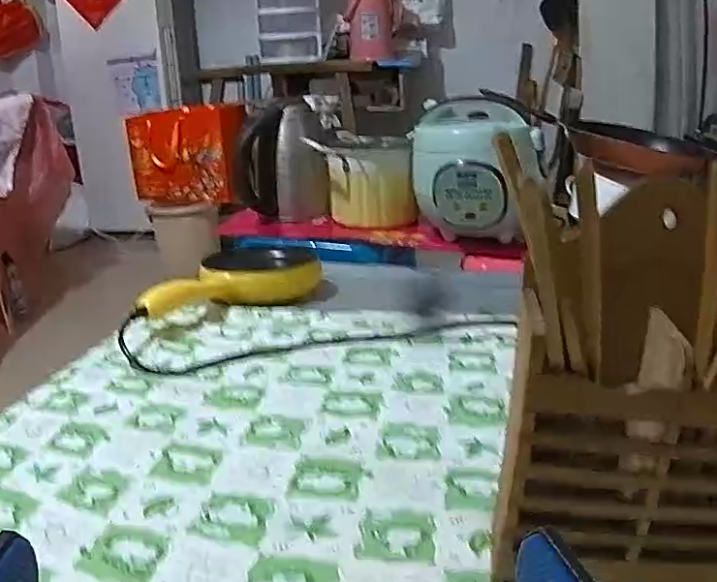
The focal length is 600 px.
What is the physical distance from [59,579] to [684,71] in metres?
2.443

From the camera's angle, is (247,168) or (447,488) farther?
(247,168)

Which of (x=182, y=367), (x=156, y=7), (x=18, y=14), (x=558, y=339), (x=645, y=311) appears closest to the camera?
(x=558, y=339)

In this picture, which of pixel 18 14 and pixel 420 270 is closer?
pixel 420 270

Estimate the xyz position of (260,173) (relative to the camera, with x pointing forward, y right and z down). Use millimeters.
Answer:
(1077, -176, -218)

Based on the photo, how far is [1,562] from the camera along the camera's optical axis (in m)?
0.082

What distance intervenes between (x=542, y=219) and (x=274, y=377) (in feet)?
1.135

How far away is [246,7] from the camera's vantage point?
7.746ft

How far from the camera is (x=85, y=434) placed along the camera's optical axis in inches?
15.47

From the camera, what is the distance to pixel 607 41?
2014 mm

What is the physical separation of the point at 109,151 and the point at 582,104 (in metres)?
1.979

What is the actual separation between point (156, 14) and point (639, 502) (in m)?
2.424

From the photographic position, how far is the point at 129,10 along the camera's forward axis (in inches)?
83.66

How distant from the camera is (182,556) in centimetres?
28.0

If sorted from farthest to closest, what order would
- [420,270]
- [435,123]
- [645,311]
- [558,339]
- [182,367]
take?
[435,123] → [420,270] → [182,367] → [645,311] → [558,339]

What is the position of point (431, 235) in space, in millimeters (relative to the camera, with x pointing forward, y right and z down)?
(991, 123, -93)

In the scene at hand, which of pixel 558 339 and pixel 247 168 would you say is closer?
pixel 558 339

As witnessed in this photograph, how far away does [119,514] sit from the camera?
12.16 inches

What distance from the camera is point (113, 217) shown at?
255.7 cm

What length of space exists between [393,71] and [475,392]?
183.1cm

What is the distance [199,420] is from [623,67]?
7.257ft

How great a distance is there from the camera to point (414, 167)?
96.3 cm

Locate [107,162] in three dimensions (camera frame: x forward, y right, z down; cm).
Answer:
(244.6, -109.3, -60.0)
